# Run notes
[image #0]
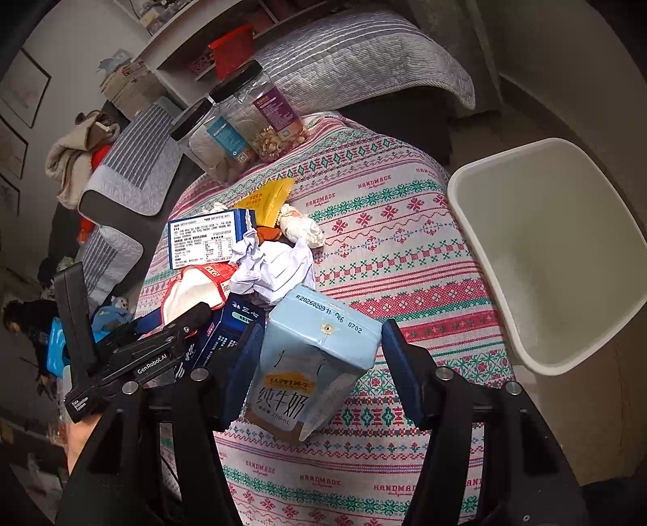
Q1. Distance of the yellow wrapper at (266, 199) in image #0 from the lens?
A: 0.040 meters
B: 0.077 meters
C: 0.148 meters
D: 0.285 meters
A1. D

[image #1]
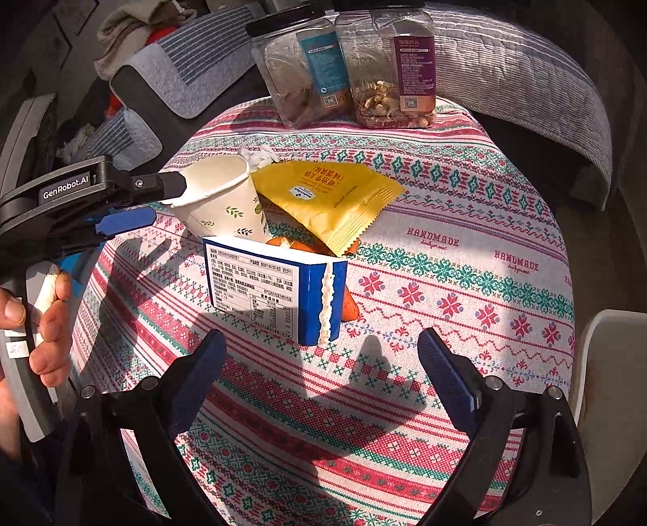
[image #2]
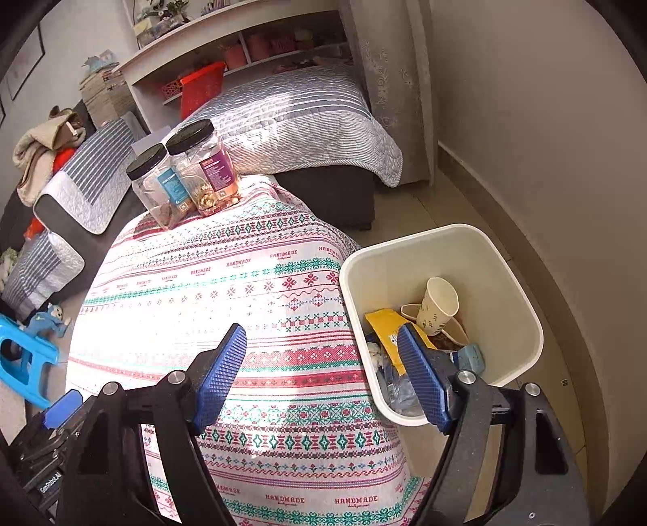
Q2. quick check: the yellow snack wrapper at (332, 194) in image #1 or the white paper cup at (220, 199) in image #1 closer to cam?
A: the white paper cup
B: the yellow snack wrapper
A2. A

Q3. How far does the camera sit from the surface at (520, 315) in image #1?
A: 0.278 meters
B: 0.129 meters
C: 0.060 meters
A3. B

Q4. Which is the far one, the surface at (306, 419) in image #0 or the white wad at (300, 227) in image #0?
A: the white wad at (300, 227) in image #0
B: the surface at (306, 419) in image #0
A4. A

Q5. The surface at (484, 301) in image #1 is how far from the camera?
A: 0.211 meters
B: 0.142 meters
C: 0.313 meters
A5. B

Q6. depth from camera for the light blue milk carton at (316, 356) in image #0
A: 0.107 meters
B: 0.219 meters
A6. A

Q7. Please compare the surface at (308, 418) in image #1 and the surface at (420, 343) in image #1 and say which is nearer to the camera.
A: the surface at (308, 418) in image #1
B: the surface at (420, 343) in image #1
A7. B

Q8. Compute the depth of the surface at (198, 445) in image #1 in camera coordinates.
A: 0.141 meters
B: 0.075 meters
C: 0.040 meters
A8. A

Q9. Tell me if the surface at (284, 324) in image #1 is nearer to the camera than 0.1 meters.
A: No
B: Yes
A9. A

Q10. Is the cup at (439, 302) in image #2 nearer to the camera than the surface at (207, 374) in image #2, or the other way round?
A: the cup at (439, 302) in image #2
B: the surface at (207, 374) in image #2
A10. B

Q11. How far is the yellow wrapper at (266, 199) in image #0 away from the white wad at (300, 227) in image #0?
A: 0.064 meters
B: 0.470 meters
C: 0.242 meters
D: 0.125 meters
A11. A

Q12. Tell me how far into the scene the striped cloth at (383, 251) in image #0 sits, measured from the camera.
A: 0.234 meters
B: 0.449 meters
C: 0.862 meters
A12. A

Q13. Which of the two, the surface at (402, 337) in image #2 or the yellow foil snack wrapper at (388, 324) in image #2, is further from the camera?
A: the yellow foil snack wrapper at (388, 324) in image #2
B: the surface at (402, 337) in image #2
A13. A

